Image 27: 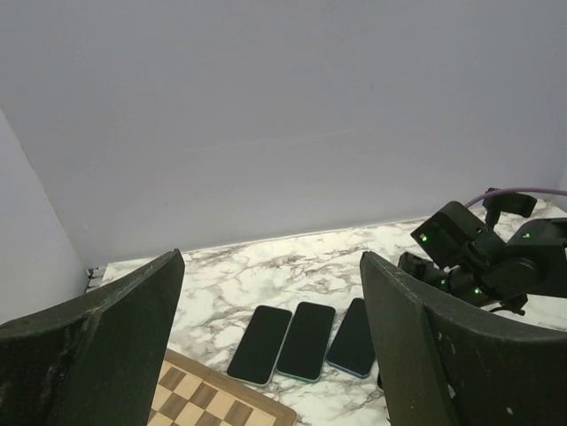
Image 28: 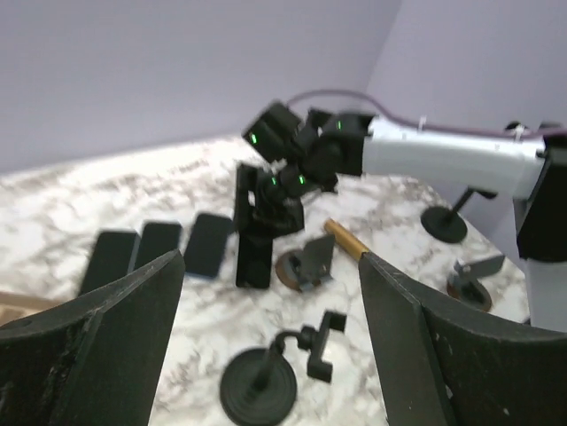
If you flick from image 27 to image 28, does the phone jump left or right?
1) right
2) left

2

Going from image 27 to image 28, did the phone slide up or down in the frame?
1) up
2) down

1

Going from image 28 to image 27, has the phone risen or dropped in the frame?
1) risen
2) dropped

2

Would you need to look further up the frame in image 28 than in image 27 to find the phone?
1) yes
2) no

1

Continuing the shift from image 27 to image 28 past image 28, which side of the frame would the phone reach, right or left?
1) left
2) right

1

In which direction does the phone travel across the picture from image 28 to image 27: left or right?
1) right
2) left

1

